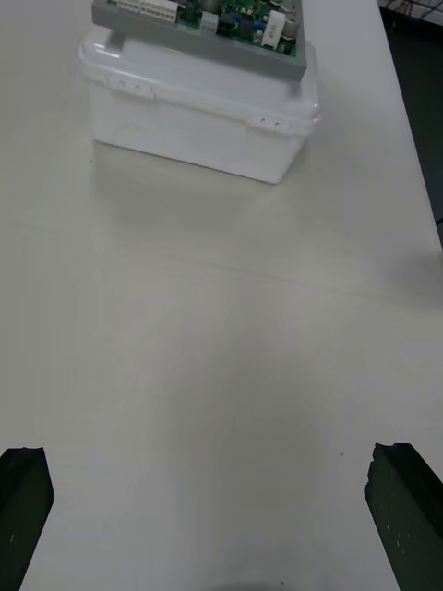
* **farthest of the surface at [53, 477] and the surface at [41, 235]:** The surface at [41, 235].
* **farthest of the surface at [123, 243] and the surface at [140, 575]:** The surface at [123, 243].
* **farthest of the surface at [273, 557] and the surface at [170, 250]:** The surface at [170, 250].
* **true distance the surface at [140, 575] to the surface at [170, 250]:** 28.0 cm.
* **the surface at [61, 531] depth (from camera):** 25.5 cm.
